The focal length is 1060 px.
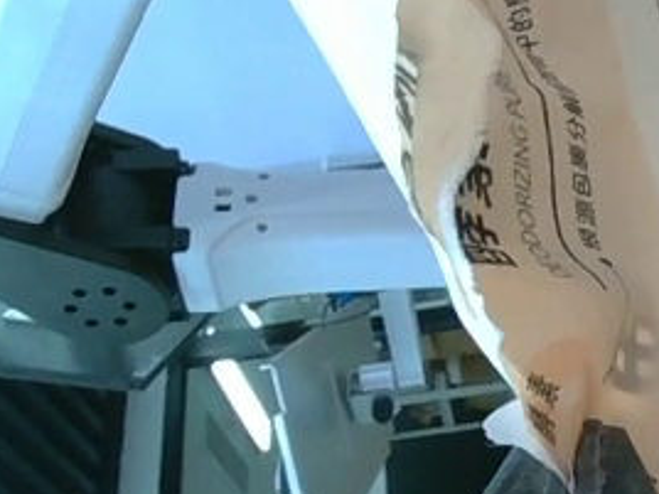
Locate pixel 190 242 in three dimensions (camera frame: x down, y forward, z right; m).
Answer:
(-0.002, 0.545, -0.064)

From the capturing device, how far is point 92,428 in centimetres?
401.1

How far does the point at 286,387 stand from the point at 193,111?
0.24 metres

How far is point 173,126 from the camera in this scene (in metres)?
0.94

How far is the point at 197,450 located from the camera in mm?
4107

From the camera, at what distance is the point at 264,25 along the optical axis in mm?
854

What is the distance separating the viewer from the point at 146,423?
4.14m

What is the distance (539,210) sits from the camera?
0.515 feet

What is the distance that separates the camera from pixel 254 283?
1.844 feet

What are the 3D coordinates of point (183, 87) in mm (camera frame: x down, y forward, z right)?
(-127, 905, -110)

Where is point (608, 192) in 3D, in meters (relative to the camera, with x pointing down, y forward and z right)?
(-0.009, 0.166, 0.045)

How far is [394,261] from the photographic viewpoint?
0.56 meters

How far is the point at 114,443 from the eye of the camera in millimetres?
4115
